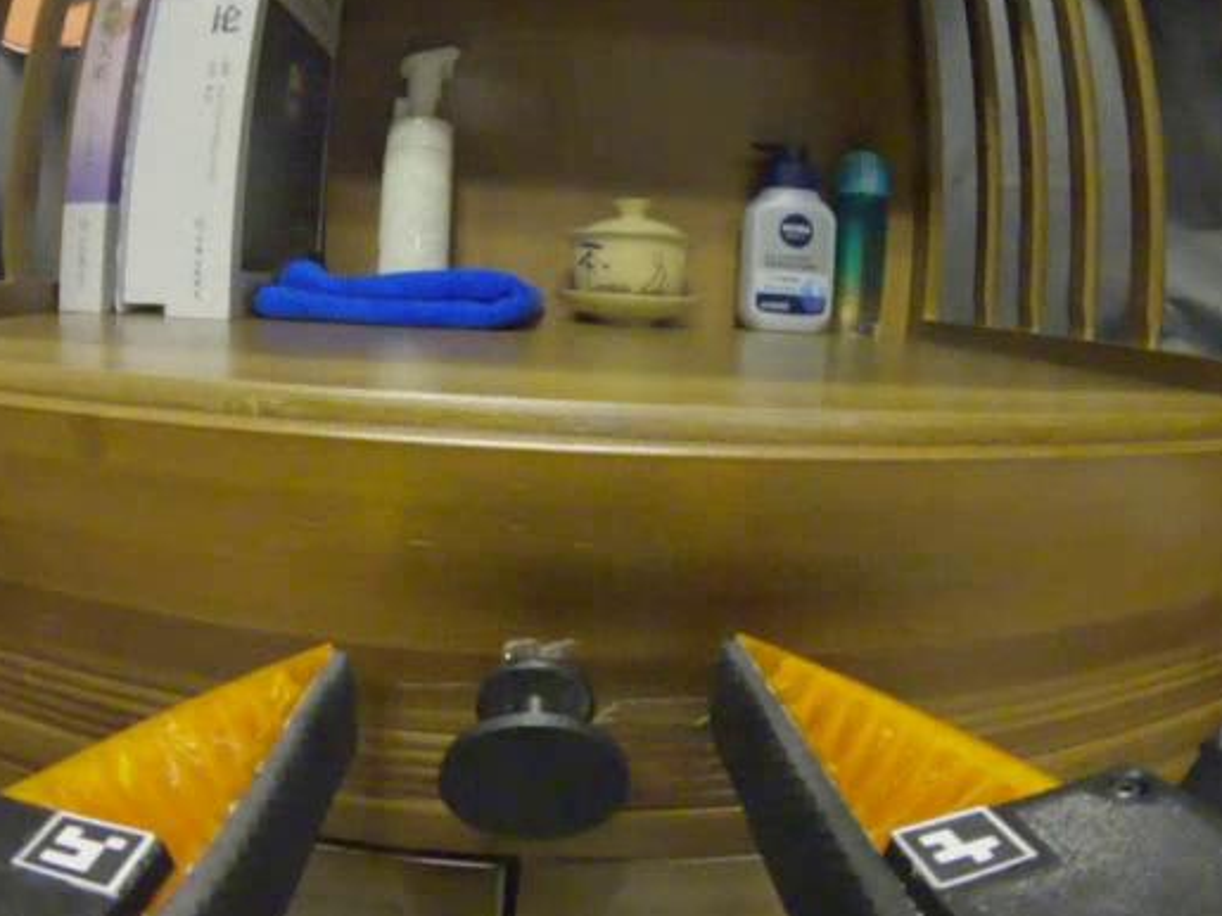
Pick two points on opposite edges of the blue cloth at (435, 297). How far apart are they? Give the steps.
Real size: about 13.7 cm
Endpoints: (265, 288), (539, 303)
Size in the image = sqrt((539 - 265)^2 + (303 - 288)^2) = 274 px
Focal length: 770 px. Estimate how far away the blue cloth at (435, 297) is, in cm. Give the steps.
Distance = focal length * real size / size in the image = 770 * 13.7 / 274 = 38.5 cm
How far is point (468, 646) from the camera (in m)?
0.160
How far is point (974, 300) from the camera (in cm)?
41.6
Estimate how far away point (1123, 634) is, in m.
0.161
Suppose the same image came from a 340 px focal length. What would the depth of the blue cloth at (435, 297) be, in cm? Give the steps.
Distance = focal length * real size / size in the image = 340 * 13.7 / 274 = 17.0 cm
